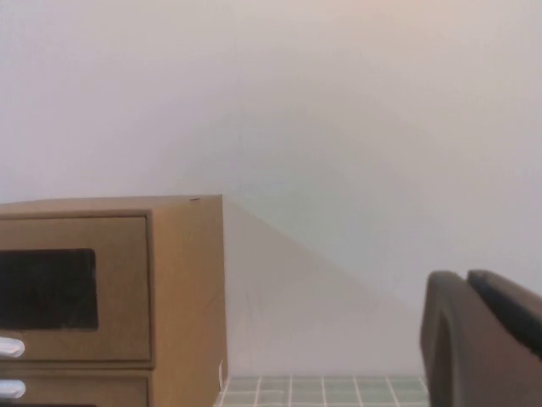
Of the spot at pixel (169, 254) and the spot at pixel (406, 55), the one in front from the camera's view is the spot at pixel (169, 254).
Seen from the camera, the spot at pixel (129, 37) lies at a depth of 751 millimeters.
The distance separating the spot at pixel (169, 254) and the spot at pixel (376, 298) is roughly 364 millimeters.
Relative to the camera, the spot at pixel (383, 23) sits at a depth of 725 millimeters.
The distance of the spot at pixel (248, 200) from the spot at pixel (383, 23) is about 311 millimeters.
Comparing the spot at pixel (248, 200) with the spot at pixel (198, 339), the nearer to the camera is the spot at pixel (198, 339).
